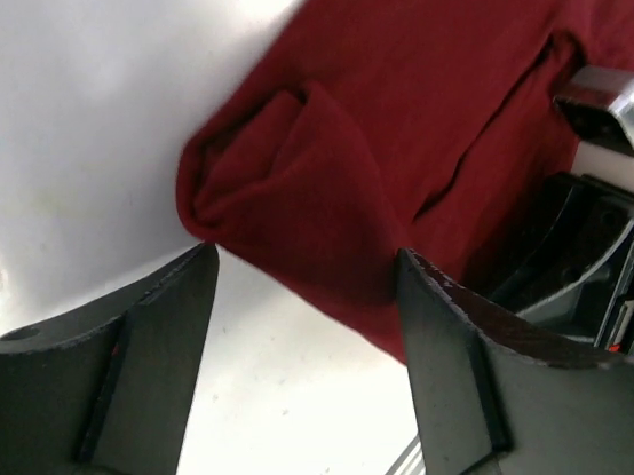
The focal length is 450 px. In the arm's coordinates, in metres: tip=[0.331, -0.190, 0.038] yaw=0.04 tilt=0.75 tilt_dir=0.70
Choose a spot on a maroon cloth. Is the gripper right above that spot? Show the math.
Maroon cloth: at (395, 123)
Spot straight below the gripper: (298, 250)
Gap right in the picture: about 0.058 m
Gap up in the picture: about 0.031 m
Picture right, in the arm's axes = (cos(yaw), sin(yaw)) = (cos(0.04), sin(0.04)) = (0.999, 0.040)
Picture up, in the arm's axes = (-sin(yaw), cos(yaw)) = (-0.040, 0.999)
Move = gap right * picture right + gap up * picture up = 0.058 * (0.999, 0.040) + 0.031 * (-0.040, 0.999) = (0.057, 0.033) m
Goal = tip + move = (0.331, -0.190) + (0.057, 0.033) = (0.388, -0.157) m
Length of the move = sqrt(0.057^2 + 0.033^2) = 0.066 m
Lined up (within 0.02 m)? 0.066 >= 0.02, so no
